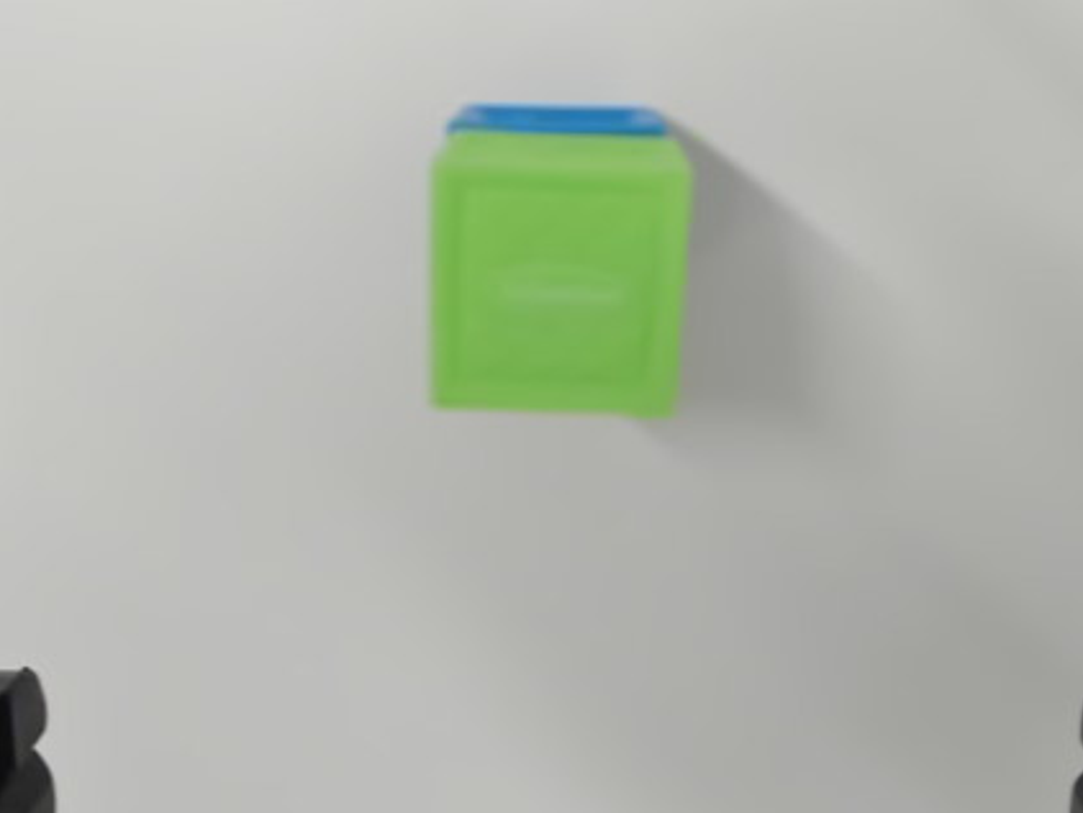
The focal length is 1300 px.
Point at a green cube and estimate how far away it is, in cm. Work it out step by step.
Position in the image: (560, 201)
Edges: (434, 254), (685, 264)
Span in the image = sqrt((685 - 434)**2 + (264 - 254)**2) = 251 px
True span ~ 5.2 cm
Distance from the camera = focal length * true span / span in the image = 1300 * 5.2 / 251 = 26.9 cm
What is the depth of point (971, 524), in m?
0.400
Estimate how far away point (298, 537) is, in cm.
39.8
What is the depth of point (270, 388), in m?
0.385
